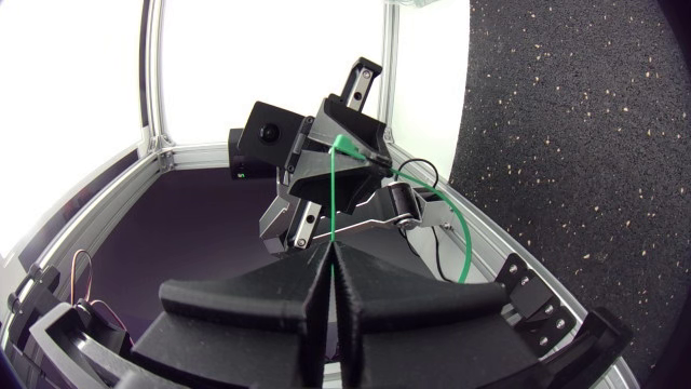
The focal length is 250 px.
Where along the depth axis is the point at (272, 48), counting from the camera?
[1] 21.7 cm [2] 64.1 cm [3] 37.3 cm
2
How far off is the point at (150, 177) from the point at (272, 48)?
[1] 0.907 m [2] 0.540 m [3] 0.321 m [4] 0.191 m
2
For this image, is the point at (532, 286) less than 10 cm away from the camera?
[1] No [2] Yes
1
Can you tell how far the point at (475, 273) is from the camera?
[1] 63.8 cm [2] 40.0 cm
2
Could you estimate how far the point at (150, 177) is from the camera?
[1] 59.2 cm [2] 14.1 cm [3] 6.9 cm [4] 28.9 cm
1
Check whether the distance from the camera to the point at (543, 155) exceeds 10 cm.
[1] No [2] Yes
2
